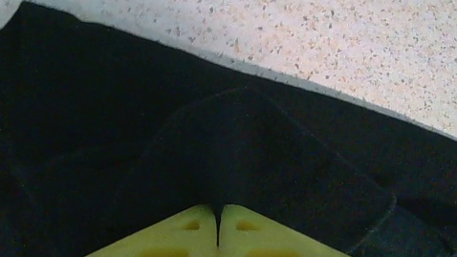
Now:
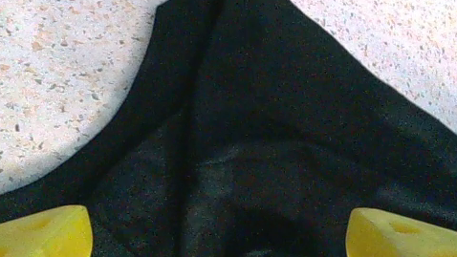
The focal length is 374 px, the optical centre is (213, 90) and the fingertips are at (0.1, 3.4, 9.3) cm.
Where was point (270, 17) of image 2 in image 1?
[92, 67]
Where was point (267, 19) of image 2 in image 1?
[88, 71]
